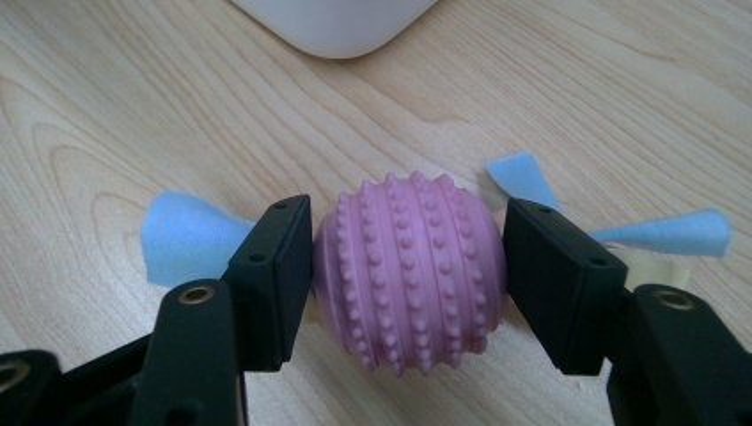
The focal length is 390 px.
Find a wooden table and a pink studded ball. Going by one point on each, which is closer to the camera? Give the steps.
Wooden table: at (133, 107), depth ≈ 16.2 cm
Pink studded ball: at (408, 270), depth ≈ 8.4 cm
Comparison: 8.4 < 16.2
Closer: pink studded ball
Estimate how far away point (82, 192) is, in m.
0.15
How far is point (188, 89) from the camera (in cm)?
16.6
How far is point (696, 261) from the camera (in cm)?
14.7
